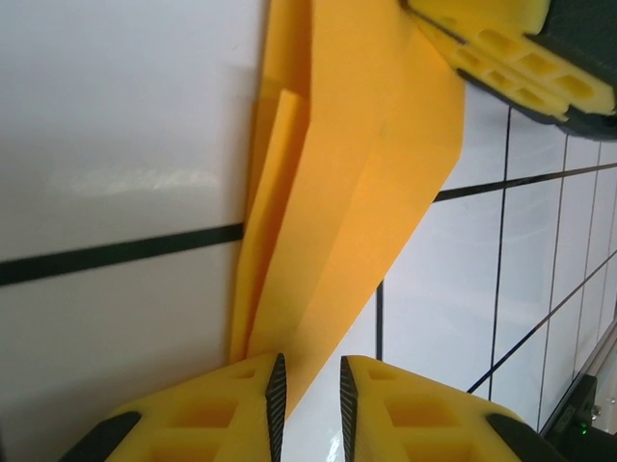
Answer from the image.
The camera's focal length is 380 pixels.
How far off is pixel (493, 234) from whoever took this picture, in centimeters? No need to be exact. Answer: 18 cm
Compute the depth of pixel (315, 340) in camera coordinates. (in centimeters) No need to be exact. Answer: 10 cm
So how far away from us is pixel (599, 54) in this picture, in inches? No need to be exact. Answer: 3 in
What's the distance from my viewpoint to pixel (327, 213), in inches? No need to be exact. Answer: 4 in
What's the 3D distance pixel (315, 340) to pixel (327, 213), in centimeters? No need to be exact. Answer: 4 cm
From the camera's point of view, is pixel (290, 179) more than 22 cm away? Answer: nope
